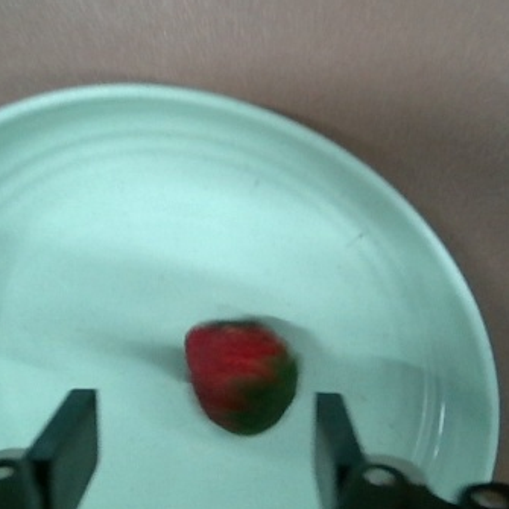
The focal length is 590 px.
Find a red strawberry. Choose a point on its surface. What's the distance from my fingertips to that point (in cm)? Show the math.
Where the fingertips would meet: at (204, 441), depth ≈ 16.4 cm
Red strawberry: at (242, 365), depth ≈ 17.3 cm
Ahead = object depth - fingertip depth = 17.3 - 16.4 = 0.9 cm
Right of the fingertips ≈ 1.0 cm
Down from the fingertips ≈ -1.9 cm
Total distance = sqrt(ahead^2 + right^2 + down^2) = sqrt(0.9^2 + 1.0^2 + (-1.9)^2) = 2.3 cm
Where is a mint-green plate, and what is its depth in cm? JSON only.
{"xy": [46, 254], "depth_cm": 18.3}
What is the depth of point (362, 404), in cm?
18.3
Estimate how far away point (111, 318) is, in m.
0.188
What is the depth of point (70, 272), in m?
0.185
